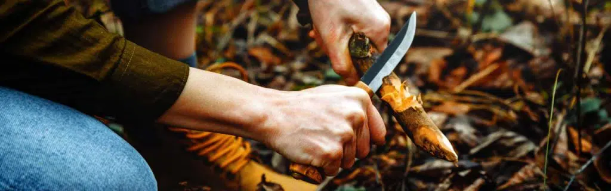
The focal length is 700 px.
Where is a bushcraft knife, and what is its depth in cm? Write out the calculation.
Pixel: (373, 81)
Edge pixels: (305, 179), (415, 13)
Size in the image = √((415 - 305)² + (179 - 13)²) = 199 px
Actual size ≈ 22.3 cm
Distance from the camera = focal length · actual size / size in the image = 700 · 22.3 / 199 = 78.4 cm
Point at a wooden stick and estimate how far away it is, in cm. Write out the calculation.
Pixel: (400, 108)
Edge pixels: (348, 48), (457, 160)
Size in the image = √((457 - 348)² + (160 - 48)²) = 156 px
Actual size ≈ 17.1 cm
Distance from the camera = focal length · actual size / size in the image = 700 · 17.1 / 156 = 76.7 cm
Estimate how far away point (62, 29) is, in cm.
62.9
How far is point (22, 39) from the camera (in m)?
0.616
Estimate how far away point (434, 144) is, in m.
0.738
